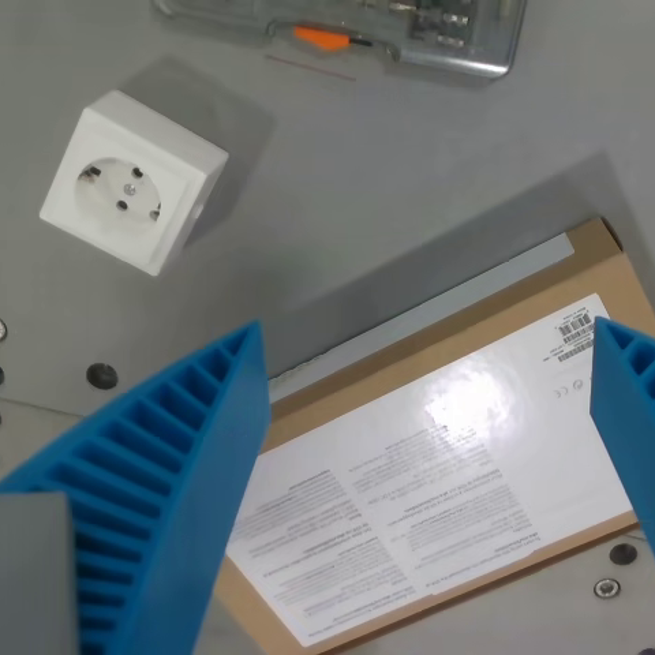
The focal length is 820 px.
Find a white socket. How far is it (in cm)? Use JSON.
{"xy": [135, 180], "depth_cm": 40.6}
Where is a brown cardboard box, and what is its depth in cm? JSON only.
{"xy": [599, 269], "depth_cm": 39.7}
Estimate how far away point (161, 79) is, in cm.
41.7
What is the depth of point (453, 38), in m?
0.393
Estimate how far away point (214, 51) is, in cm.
41.1
